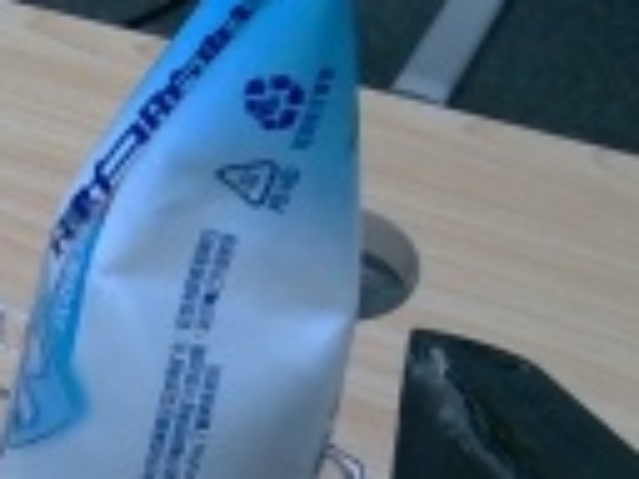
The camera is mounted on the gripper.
[request] how far away is the point at (177, 286) from the camera in this shot
Use cm. Return JSON.
[reply] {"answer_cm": 13.1}
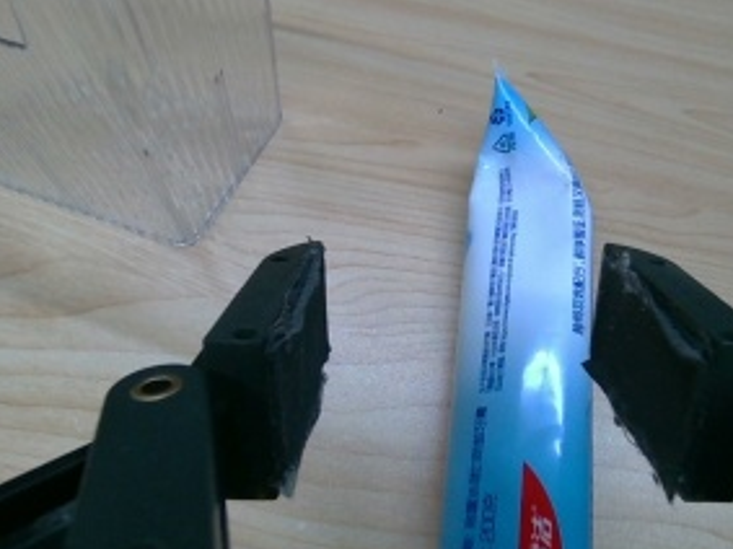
[request] how far away is the point at (731, 130) from the camera in this shot
Use cm. Return JSON.
[reply] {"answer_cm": 24.4}
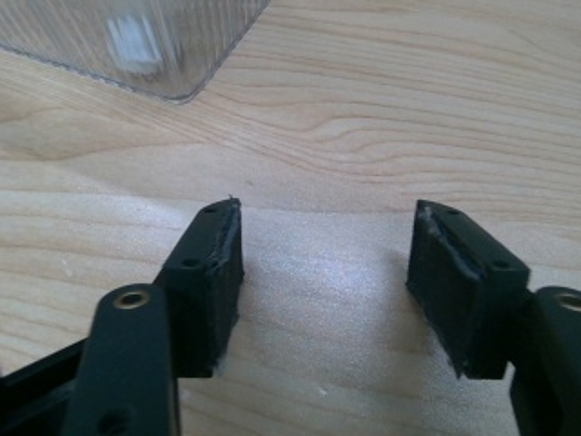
[request] how far away is the point at (271, 398) from the camera in this shot
Use cm. Return JSON.
[reply] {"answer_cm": 9.4}
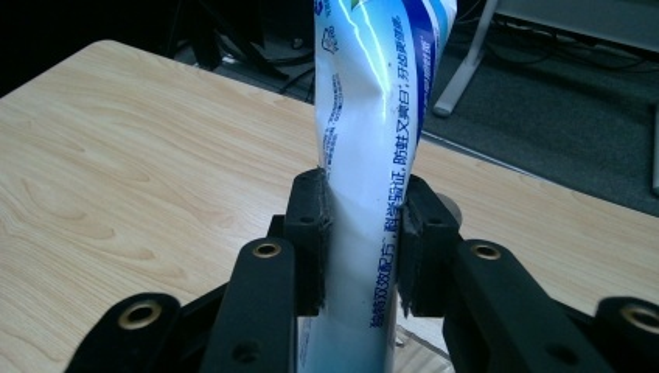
[request] how far away is the point at (112, 174) from the camera in this shot
Use cm. Return JSON.
[reply] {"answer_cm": 35.3}
